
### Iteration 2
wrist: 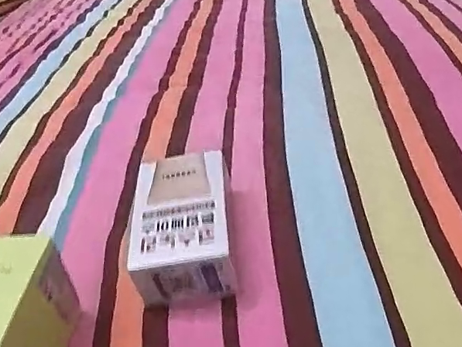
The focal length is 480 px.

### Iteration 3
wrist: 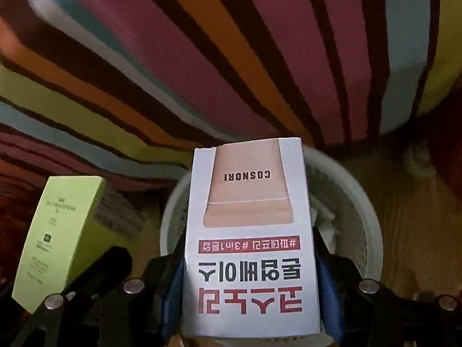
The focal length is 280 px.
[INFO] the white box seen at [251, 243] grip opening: 1.7 in
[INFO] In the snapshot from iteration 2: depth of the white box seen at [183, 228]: 8.6 in
